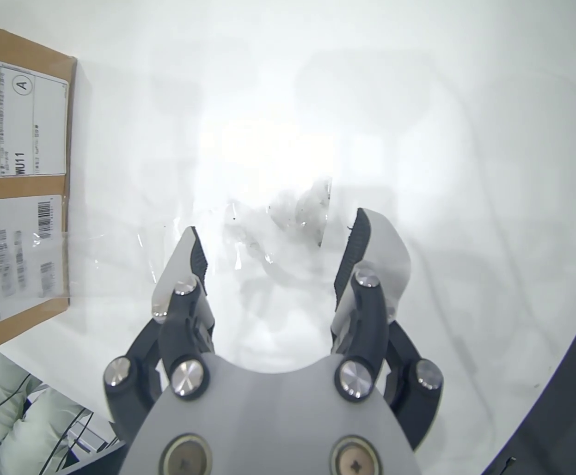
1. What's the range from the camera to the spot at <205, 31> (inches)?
5.0
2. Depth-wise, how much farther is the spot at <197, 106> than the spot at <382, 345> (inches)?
2.9
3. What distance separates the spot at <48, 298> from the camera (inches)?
7.3
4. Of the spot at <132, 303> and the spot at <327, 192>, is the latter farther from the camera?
no
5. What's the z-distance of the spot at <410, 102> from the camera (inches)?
4.5
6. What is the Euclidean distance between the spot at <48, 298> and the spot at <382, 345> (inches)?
11.1
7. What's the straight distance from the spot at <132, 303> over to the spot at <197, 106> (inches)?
6.8
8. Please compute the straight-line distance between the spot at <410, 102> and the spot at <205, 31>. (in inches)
5.2
